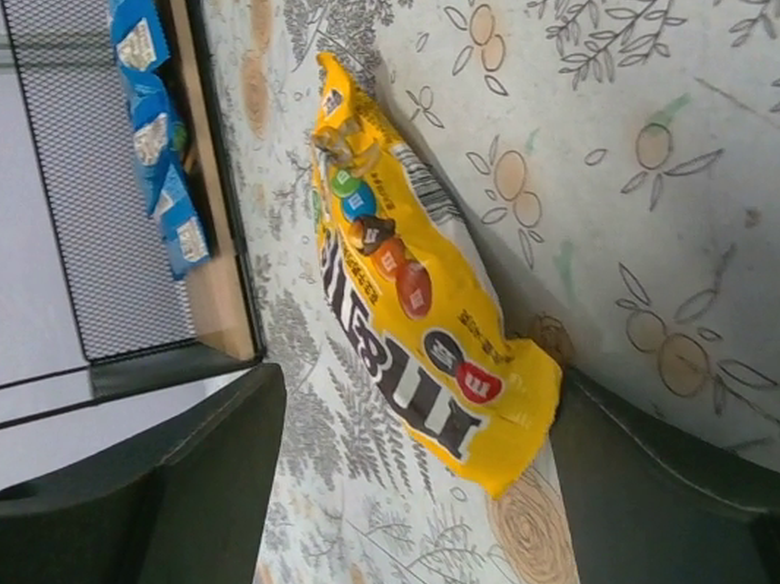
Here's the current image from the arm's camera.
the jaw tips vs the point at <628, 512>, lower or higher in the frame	Higher.
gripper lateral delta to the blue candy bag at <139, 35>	Left: 6.2 in.
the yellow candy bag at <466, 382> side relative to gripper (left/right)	Right.
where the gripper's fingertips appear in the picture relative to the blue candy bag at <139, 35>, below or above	Below.
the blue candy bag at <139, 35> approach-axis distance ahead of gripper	9.8 in.
